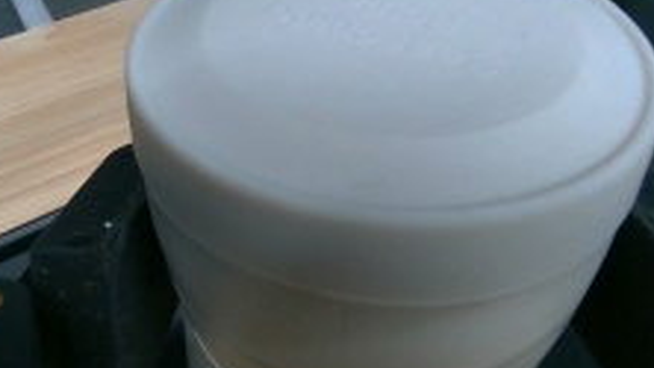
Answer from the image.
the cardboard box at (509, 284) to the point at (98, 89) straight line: No cardboard box visible.
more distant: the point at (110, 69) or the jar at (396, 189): The point at (110, 69).
